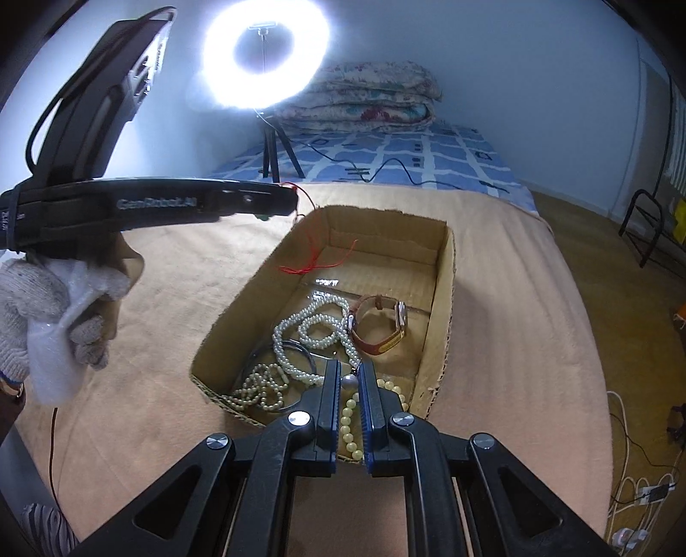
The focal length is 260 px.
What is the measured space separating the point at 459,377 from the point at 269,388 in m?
0.172

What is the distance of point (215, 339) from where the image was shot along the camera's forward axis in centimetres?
19.9

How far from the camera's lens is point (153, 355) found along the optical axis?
0.848ft

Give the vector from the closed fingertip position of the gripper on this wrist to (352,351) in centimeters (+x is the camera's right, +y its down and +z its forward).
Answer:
(0.6, 1.1, 10.2)

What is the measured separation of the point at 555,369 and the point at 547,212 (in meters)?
1.380

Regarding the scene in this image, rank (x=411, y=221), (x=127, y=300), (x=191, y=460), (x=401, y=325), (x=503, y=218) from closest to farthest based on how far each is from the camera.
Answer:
(x=191, y=460) < (x=401, y=325) < (x=411, y=221) < (x=127, y=300) < (x=503, y=218)

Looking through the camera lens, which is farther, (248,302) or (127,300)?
(127,300)

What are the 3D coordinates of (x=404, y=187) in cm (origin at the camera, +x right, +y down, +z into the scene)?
(11.8, -21.7, 48.0)

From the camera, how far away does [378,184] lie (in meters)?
0.501

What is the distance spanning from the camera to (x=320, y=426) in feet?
0.241

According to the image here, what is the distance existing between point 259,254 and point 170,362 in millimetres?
199

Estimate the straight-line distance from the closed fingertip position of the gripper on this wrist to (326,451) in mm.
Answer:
64

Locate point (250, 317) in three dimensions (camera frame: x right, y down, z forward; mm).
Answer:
(-88, 18, 238)

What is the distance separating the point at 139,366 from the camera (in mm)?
248

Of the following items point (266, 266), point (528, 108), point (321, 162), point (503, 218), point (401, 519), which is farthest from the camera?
point (528, 108)

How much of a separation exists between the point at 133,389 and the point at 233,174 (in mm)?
689

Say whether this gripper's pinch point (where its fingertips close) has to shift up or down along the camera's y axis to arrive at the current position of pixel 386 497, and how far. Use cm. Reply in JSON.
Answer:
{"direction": "down", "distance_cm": 11.5}

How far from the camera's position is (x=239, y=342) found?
0.743 ft

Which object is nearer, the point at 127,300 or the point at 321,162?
the point at 127,300

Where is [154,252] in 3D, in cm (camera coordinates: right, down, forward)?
(-37.4, -9.0, 41.9)

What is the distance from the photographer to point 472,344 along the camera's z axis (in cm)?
24.1

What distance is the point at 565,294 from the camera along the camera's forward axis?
0.274m

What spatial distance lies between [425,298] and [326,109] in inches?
39.14

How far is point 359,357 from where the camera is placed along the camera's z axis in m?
0.228

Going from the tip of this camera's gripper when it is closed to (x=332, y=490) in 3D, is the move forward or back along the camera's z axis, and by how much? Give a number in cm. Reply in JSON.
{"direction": "forward", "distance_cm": 3.5}

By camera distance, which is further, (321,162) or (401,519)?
(321,162)

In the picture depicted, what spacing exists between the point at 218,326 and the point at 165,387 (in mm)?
122
